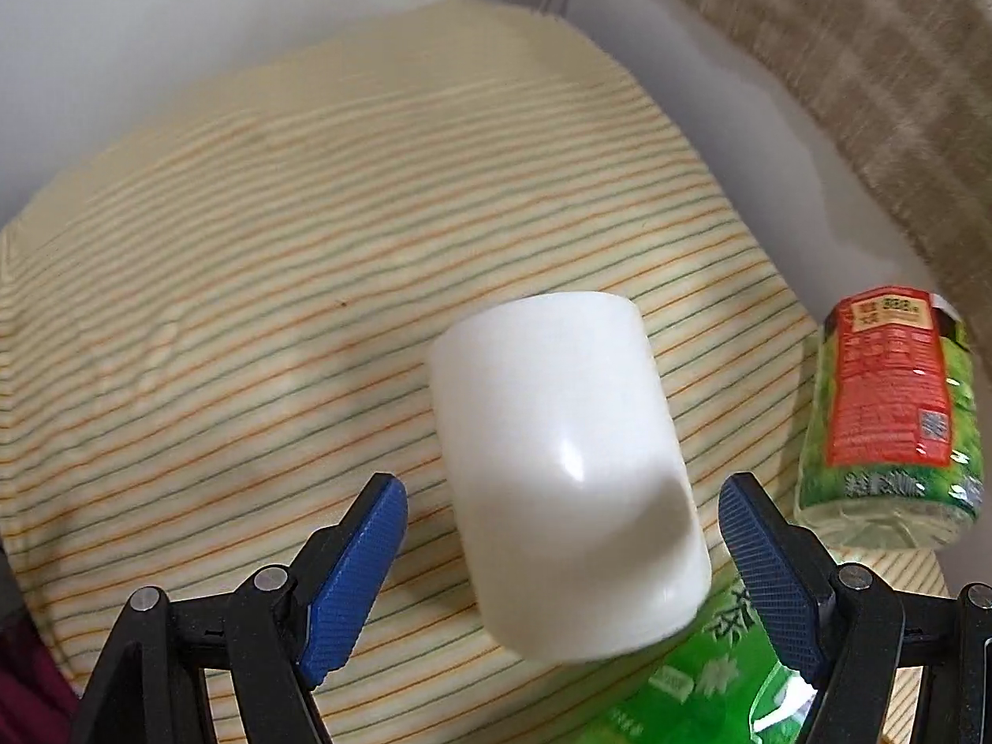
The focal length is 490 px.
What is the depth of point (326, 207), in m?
0.202
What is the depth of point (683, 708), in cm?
11.3
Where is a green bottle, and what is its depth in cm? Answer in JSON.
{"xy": [706, 702], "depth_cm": 11.2}
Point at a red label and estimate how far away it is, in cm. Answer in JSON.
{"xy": [889, 414], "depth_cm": 14.4}
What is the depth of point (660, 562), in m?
0.110
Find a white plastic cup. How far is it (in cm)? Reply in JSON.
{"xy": [565, 471], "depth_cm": 11.4}
